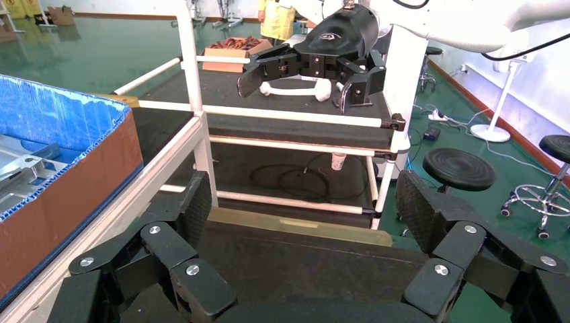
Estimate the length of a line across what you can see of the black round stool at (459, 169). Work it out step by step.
Actual size ≈ 31.1 cm
Endpoints: (425, 171), (493, 168)
Size in the image = √((493 − 425)² + (171 − 168)²) = 68 px
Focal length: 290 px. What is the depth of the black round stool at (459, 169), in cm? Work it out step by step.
Distance = focal length × actual size / size in the image = 290 × 31.1 / 68 = 132.6 cm
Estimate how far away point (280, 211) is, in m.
1.222
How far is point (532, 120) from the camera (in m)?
2.349
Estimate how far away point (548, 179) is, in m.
2.069
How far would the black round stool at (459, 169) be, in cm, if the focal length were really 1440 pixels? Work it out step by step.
Distance = focal length × actual size / size in the image = 1440 × 31.1 / 68 = 658.6 cm
